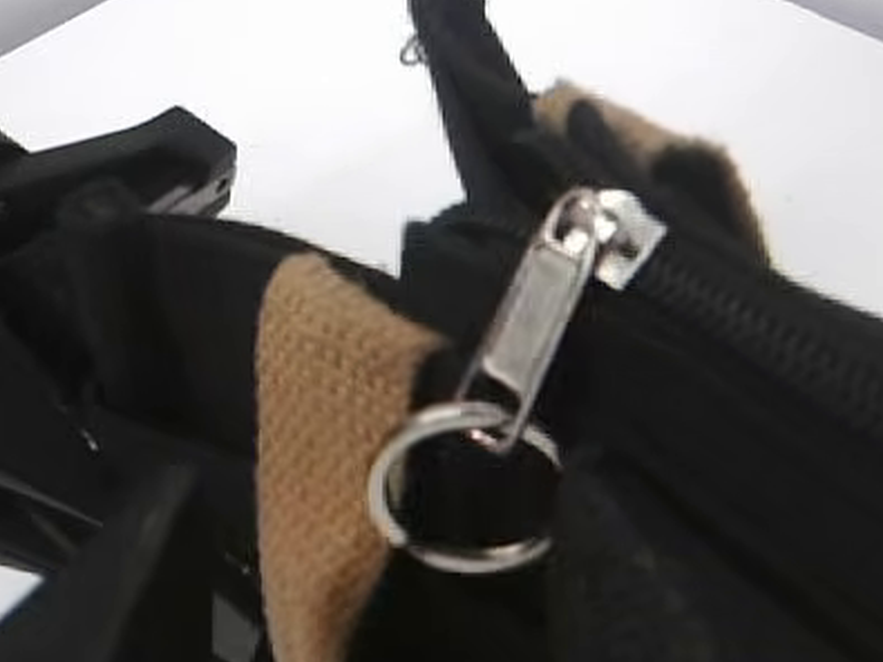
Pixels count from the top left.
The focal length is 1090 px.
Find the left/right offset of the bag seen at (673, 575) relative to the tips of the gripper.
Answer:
From here, 2.4 centimeters right.
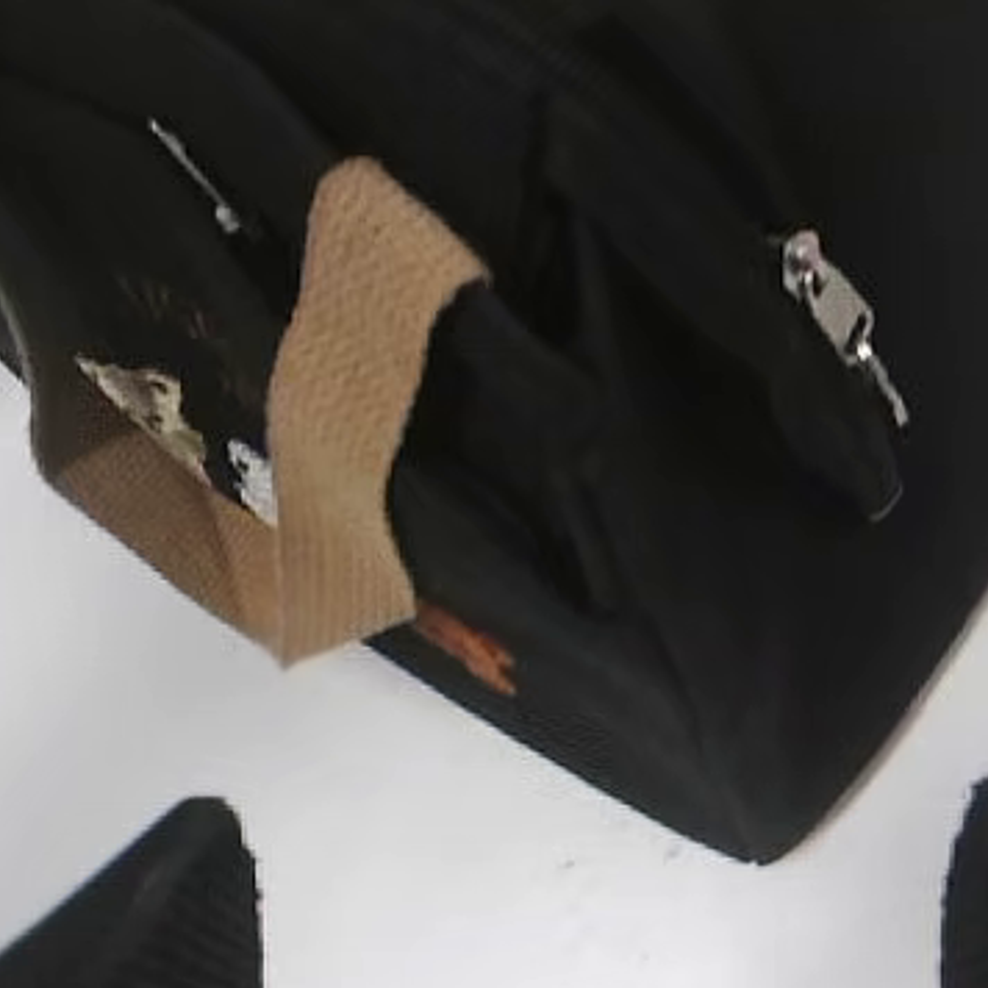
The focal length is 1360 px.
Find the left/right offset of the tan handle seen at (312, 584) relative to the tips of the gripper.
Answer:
From here, 5.7 centimeters left.
